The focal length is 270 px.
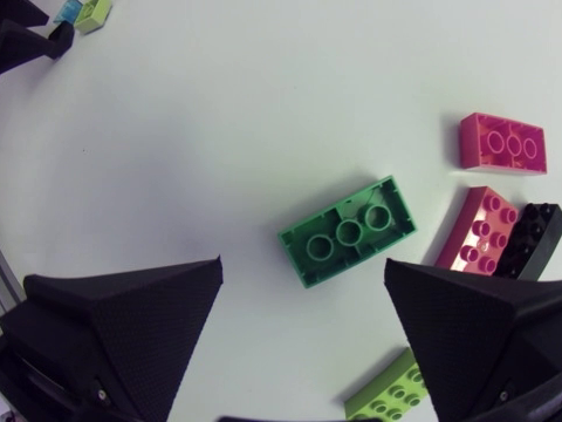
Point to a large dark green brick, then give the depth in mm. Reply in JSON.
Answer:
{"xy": [349, 230], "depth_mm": 135}

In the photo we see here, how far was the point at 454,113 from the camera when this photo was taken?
13.3 centimetres

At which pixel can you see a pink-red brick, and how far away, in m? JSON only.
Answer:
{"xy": [504, 141], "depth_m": 0.113}

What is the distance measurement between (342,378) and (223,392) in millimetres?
88

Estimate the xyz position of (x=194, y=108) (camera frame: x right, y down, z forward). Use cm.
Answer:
(-5.7, -6.5, 15.7)

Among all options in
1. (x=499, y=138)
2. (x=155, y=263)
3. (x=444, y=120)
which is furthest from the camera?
(x=155, y=263)

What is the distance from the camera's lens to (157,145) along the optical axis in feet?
0.530

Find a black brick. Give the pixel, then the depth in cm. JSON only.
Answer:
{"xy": [530, 238], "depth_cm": 10.5}

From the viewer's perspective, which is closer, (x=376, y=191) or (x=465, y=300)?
(x=465, y=300)

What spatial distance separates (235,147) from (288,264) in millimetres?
75

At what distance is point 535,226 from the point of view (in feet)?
0.345

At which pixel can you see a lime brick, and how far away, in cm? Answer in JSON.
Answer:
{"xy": [393, 387], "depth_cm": 12.7}

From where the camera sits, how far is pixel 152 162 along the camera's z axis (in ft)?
0.532

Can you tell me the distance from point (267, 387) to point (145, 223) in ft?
0.457

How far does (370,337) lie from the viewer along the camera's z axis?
5.77 inches

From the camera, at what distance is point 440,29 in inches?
5.13

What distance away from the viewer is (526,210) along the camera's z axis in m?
0.123

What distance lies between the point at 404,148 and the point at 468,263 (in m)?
0.076

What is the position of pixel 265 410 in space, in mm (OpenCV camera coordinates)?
(-16, 150, 159)

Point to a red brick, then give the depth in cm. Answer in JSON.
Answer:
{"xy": [478, 230], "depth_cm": 11.5}

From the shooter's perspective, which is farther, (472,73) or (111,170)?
(111,170)

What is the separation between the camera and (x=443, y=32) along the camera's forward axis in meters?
0.130
